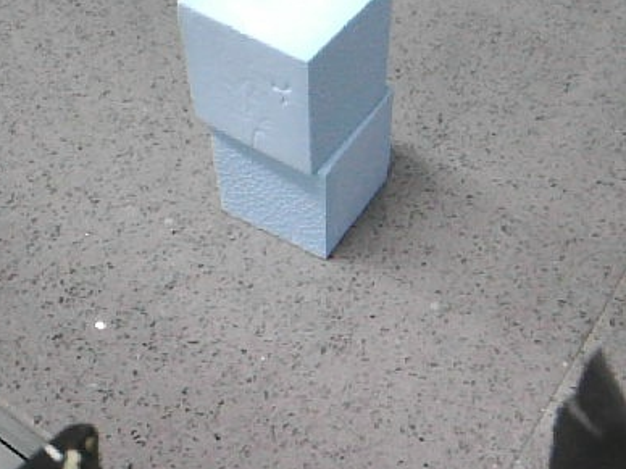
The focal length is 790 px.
Please report the distance between the lens and the spot at pixel (397, 411).
About 0.32 meters.
Please report the distance between the lens and the spot at pixel (42, 182).
About 0.40 meters.
Please report the distance between the lens and the spot at pixel (304, 321).
About 0.35 meters.
Please report the distance between the lens and the spot at pixel (373, 418).
About 0.32 meters.
